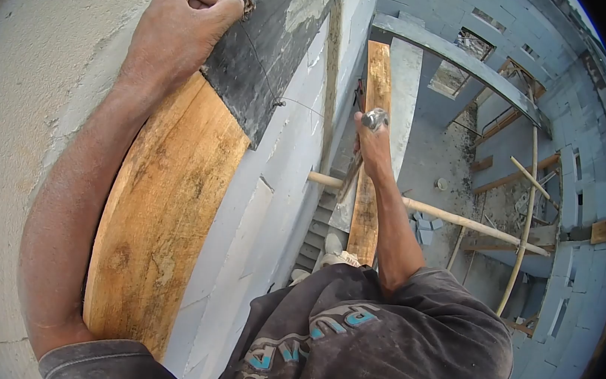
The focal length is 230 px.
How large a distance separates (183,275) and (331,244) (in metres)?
1.095

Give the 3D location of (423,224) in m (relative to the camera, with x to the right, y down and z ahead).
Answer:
(1.705, 0.477, 2.899)

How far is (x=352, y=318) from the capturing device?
0.234 metres

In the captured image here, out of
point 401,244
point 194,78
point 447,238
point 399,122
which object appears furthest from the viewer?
point 447,238

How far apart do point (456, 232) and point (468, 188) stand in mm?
797

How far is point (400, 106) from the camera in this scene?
1433mm

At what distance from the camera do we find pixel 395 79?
1543 mm

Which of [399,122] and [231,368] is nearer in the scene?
[231,368]

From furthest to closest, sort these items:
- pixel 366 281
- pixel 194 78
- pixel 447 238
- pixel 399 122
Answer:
pixel 447 238
pixel 399 122
pixel 366 281
pixel 194 78

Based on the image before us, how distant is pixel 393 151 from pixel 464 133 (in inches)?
121.09

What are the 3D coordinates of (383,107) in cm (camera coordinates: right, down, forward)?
(53.0, -53.7, 136.9)

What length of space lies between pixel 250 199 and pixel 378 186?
27.3cm

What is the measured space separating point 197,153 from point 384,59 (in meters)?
1.672

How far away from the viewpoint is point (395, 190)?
402 millimetres

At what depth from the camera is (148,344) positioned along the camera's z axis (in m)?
0.207

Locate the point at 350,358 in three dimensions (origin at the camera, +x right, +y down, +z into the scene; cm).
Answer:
(5.0, 16.2, 17.4)

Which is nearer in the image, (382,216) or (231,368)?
(231,368)

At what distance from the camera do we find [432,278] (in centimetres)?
31.0

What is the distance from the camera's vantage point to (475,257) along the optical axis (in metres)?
3.240

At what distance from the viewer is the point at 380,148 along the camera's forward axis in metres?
0.409

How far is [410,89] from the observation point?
4.802 ft

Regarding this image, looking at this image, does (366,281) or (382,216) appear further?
(366,281)

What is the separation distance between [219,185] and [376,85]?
1.462m
